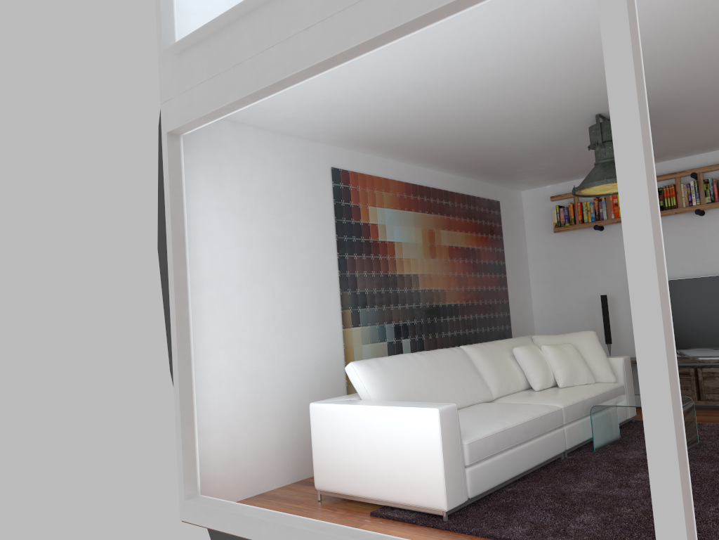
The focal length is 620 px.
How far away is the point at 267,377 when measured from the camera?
168 inches

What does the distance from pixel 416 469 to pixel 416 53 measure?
7.36 ft

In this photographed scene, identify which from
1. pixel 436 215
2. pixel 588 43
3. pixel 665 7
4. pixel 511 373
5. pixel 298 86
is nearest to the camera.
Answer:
pixel 665 7

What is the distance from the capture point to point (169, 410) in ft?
17.3

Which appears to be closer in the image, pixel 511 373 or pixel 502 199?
pixel 511 373

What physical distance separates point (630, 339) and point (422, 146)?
10.9ft

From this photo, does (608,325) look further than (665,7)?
Yes

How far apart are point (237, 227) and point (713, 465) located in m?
3.42

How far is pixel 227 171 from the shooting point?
13.8 feet

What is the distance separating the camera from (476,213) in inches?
261

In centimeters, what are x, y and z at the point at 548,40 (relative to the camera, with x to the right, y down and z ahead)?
(102, -123, 335)

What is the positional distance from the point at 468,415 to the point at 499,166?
2.97m

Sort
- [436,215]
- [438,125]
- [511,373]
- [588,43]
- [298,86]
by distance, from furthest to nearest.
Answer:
[436,215] → [511,373] → [438,125] → [298,86] → [588,43]

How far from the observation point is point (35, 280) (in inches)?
183

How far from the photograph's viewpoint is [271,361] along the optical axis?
4.30 m

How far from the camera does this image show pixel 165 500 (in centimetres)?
492

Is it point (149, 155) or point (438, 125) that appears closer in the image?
point (438, 125)

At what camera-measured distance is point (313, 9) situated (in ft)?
9.79

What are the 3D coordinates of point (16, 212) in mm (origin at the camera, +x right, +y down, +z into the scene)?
(-2515, -420, 4566)

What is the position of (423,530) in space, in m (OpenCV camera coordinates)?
(0.32, 1.33, 3.17)

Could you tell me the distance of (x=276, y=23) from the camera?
3.15 metres

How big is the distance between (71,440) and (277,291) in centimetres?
187

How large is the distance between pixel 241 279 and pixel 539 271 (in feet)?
14.2
